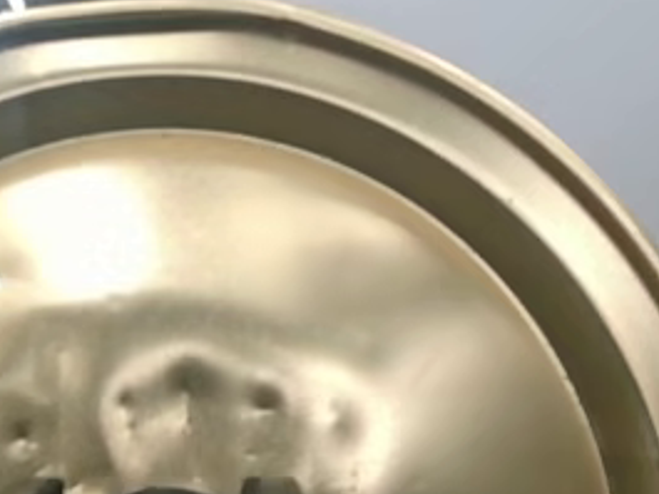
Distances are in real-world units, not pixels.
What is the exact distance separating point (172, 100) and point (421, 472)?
68mm

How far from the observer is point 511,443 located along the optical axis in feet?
0.482

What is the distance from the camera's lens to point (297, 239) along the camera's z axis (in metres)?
0.151

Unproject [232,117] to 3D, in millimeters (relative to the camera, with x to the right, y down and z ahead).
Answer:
(-16, -20, 152)

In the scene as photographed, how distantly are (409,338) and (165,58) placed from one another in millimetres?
57

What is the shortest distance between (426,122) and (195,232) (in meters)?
0.039

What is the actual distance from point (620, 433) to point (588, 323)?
0.055 ft

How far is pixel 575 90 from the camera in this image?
605mm

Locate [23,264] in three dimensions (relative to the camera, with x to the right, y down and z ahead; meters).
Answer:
(-0.047, 0.003, 0.146)

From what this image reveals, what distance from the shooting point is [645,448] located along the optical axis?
0.142m

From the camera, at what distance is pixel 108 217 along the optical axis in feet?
0.489

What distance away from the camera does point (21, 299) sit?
0.145m

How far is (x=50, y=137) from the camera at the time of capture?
151mm

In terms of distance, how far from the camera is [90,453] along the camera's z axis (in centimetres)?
14.0

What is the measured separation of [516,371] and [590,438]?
0.59 inches

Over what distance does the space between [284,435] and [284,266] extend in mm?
26

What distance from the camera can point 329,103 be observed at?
14.8 cm

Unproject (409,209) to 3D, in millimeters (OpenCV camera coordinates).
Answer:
(12, -6, 154)
